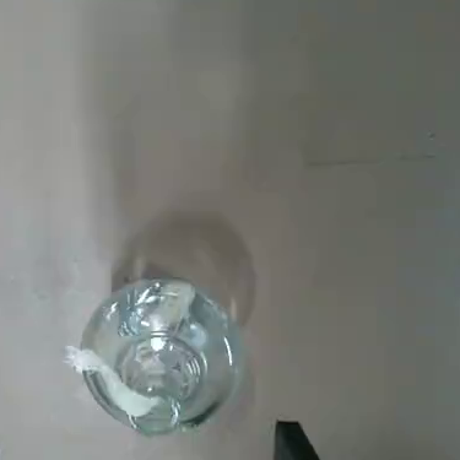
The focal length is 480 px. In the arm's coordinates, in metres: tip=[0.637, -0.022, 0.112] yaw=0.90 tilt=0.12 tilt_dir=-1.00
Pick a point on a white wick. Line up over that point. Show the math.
White wick: pixel (124, 396)
Where the gripper would land: (147, 380)
Gap right in the image ~ -0.008 m
Gap up in the image ~ -0.004 m
Image right, in the arm's axes = (cos(yaw), sin(yaw)) = (cos(0.90), sin(0.90)) = (0.622, 0.783)
Image up, in the arm's axes = (-sin(yaw), cos(yaw)) = (-0.783, 0.622)
Move = gap right * image right + gap up * image up = -0.008 * (0.622, 0.783) + (-0.004) * (-0.783, 0.622) = (-0.002, -0.009) m
New position = tip + move = (0.637, -0.022) + (-0.002, -0.009) = (0.635, -0.031) m
Length of the move = sqrt((-0.002)**2 + (-0.009)**2) = 0.009 m
Lined up before the move (within 0.02 m)? 0.009 < 0.02, so yes
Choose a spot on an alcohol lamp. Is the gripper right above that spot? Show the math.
Alcohol lamp: pixel (161, 360)
Where the gripper would land: (147, 380)
Gap right in the image ~ 0.004 m
Gap up in the image ~ 0.001 m
Image right, in the arm's axes = (cos(yaw), sin(yaw)) = (cos(0.90), sin(0.90)) = (0.622, 0.783)
Image up, in the arm's axes = (-sin(yaw), cos(yaw)) = (-0.783, 0.622)
Move = gap right * image right + gap up * image up = 0.004 * (0.622, 0.783) + 0.001 * (-0.783, 0.622) = (0.002, 0.004) m
New position = tip + move = (0.637, -0.022) + (0.002, 0.004) = (0.639, -0.018) m
Length of the move = sqrt(0.002**2 + 0.004**2) = 0.004 m
Lined up (within 0.02 m)? 0.004 < 0.02, so yes
